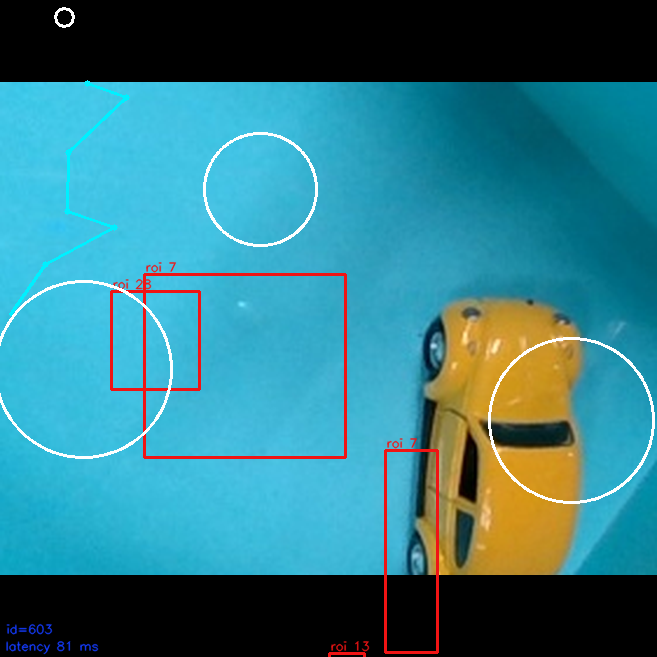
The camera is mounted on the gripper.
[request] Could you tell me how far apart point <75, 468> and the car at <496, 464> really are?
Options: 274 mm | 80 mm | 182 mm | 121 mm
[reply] 121 mm
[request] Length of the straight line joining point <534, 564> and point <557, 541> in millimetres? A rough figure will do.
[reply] 10 mm
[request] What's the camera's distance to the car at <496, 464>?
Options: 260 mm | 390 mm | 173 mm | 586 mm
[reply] 260 mm
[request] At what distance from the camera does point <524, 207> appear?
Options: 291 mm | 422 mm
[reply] 291 mm
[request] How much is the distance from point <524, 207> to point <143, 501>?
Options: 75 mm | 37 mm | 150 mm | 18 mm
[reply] 150 mm
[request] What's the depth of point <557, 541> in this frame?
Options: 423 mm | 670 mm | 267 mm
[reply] 267 mm
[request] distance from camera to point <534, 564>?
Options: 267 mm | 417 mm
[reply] 267 mm
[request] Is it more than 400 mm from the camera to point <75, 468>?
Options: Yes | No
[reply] No
